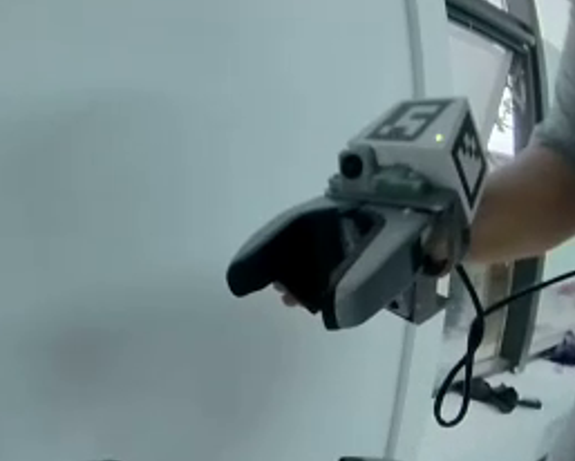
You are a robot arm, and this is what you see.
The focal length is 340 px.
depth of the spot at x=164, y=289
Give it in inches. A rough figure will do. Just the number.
20
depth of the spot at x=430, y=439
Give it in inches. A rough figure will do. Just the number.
37
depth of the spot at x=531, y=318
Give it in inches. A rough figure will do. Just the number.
54
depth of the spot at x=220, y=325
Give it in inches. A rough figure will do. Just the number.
21
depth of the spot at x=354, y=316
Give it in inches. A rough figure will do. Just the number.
6
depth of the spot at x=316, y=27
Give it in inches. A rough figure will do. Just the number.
24
